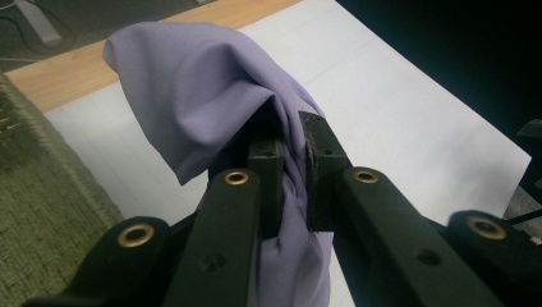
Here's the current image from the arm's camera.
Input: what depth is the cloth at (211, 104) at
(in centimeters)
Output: 10.1cm
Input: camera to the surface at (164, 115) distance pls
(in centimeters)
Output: 10.1cm
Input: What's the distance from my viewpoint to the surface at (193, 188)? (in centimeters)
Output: 31.9cm
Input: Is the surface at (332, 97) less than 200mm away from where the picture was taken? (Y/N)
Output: N
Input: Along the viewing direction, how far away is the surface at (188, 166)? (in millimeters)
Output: 103mm
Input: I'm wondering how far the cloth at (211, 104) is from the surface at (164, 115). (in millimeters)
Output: 18mm
